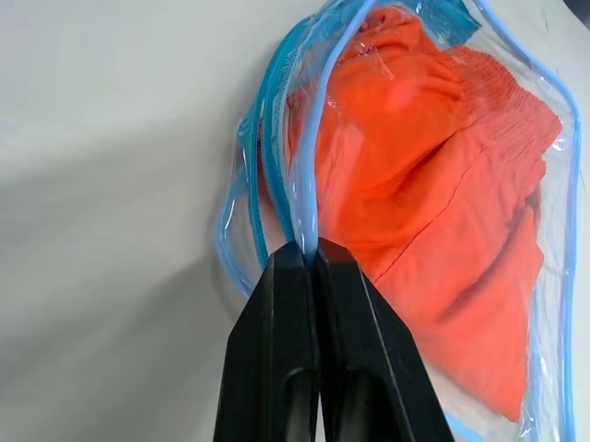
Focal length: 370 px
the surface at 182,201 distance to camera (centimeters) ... 12
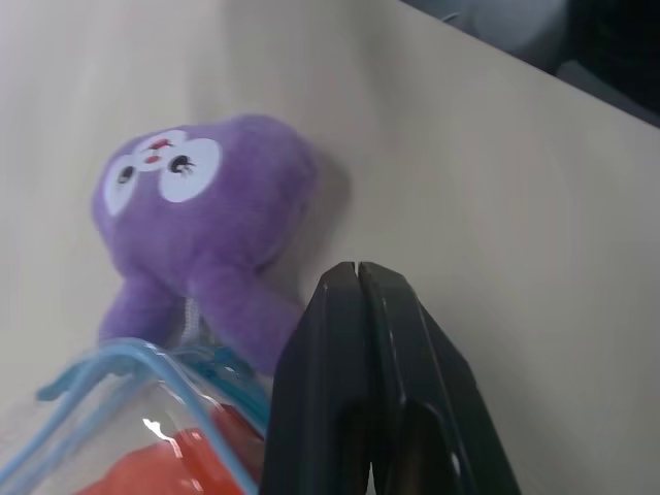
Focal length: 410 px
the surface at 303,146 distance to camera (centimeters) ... 16
